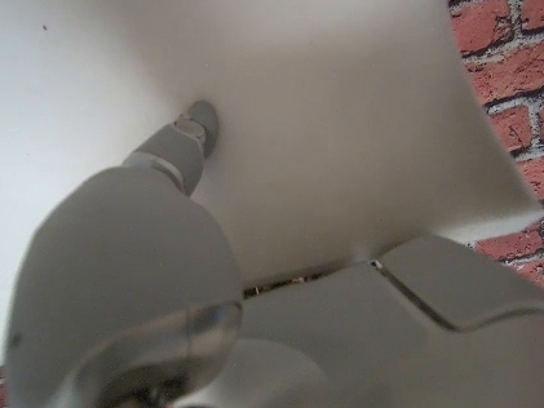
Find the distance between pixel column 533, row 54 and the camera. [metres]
roughly 0.428 m
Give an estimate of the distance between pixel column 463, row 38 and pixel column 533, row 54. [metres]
roughly 0.088 m
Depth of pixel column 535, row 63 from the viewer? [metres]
roughly 0.430 m
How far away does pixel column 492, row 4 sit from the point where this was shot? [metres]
roughly 0.425 m
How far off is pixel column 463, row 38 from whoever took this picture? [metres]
roughly 0.430 m
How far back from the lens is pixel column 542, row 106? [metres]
roughly 0.433 m
